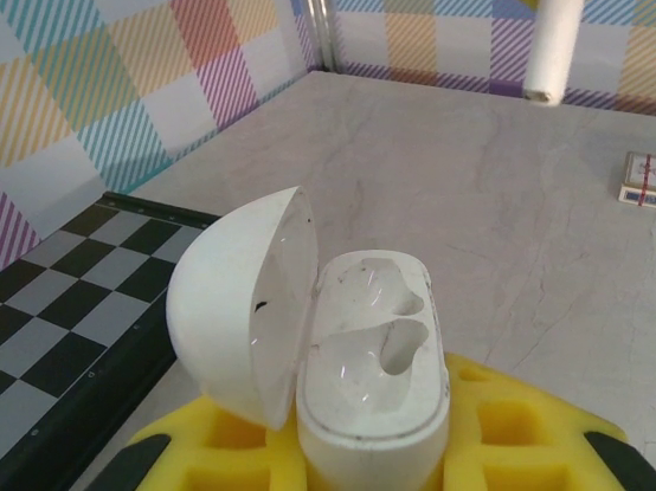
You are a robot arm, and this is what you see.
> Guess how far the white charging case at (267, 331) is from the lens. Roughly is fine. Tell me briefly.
The camera is separated from the white charging case at (267, 331) by 6 cm.
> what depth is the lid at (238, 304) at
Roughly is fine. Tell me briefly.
The lid at (238, 304) lies at roughly 6 cm from the camera.
